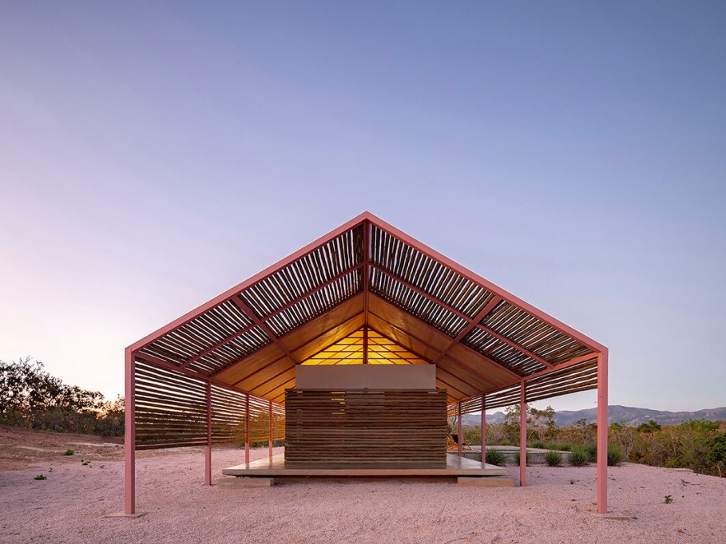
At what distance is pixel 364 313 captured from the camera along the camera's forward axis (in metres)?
15.0

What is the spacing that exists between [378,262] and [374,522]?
4.27 meters

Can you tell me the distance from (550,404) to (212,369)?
23.5 meters

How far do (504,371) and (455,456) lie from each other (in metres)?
6.81

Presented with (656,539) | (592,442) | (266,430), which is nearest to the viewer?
(656,539)

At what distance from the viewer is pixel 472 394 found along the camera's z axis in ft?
55.4

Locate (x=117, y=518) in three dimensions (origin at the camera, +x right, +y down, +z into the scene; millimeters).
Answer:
(-3434, 3464, 8949)

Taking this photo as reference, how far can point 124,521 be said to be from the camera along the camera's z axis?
28.7ft

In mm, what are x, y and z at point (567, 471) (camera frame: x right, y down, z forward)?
(5337, 5204, 16610)

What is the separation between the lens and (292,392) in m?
14.8

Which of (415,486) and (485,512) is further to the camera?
(415,486)

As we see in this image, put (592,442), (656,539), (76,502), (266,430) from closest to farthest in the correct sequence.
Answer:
(656,539), (76,502), (266,430), (592,442)

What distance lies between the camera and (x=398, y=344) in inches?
651

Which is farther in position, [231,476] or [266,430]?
[266,430]

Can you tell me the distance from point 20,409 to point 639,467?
27207 millimetres

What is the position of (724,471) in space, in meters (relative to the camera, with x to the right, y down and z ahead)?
(9.43, 5.21, 16.60)

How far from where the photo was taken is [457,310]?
11.0 m

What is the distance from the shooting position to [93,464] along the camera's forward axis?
1953cm

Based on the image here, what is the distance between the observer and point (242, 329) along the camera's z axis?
36.3 ft

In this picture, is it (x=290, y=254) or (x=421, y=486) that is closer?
(x=290, y=254)

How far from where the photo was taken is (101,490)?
12959 millimetres

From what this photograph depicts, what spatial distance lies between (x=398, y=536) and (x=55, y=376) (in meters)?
29.6

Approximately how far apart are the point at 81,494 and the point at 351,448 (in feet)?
18.5
